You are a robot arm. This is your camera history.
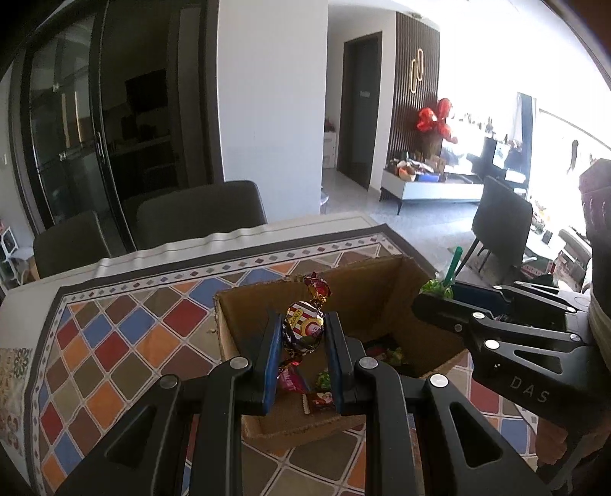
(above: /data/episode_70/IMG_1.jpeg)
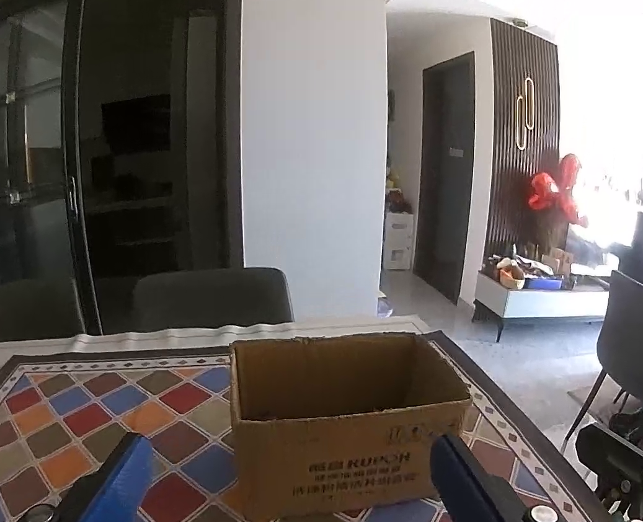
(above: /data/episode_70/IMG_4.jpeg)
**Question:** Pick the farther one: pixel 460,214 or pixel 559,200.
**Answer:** Pixel 460,214.

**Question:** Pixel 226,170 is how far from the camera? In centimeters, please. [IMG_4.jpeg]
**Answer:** 143.5 centimetres.

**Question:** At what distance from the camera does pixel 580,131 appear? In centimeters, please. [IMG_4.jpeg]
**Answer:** 248.2 centimetres.

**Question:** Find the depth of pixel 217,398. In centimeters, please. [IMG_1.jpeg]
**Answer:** 5.9 centimetres.

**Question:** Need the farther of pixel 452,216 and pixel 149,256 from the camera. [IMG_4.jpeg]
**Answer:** Pixel 452,216.

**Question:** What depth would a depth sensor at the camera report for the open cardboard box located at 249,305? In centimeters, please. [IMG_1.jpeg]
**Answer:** 23.8 centimetres.

